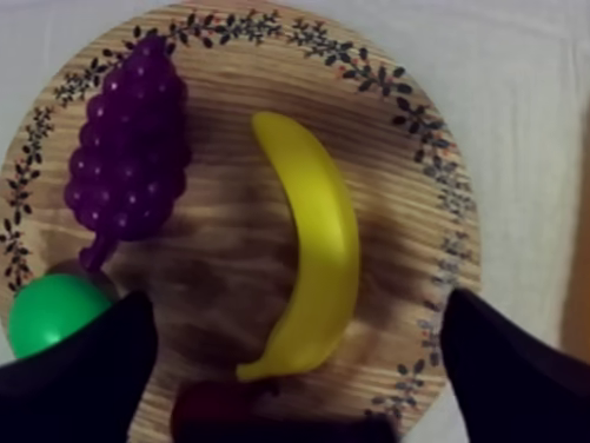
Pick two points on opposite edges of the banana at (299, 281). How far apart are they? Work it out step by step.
Actual size ≈ 12.5 cm
Edges: (294, 372), (309, 132)
Size in pixels = √((309 - 294)² + (372 - 132)²) = 240 px
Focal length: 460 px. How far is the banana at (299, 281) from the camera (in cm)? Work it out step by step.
Depth = focal length · actual size / size in pixels = 460 · 12.5 / 240 = 24.0 cm
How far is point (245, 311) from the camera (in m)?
0.254
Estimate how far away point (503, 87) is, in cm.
25.6
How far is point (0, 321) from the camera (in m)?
0.250
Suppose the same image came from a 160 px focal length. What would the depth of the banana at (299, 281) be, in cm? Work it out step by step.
Depth = focal length · actual size / size in pixels = 160 · 12.5 / 240 = 8.3 cm
